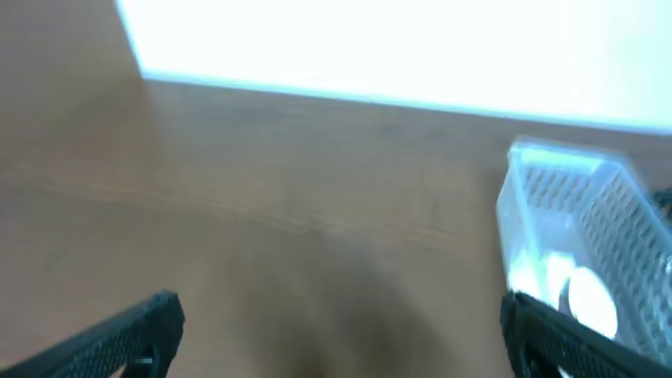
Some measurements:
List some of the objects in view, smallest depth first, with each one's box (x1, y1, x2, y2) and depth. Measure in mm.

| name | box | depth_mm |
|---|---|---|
| white round object | [568, 267, 617, 339] | 343 |
| white plastic basket | [497, 140, 672, 366] | 433 |

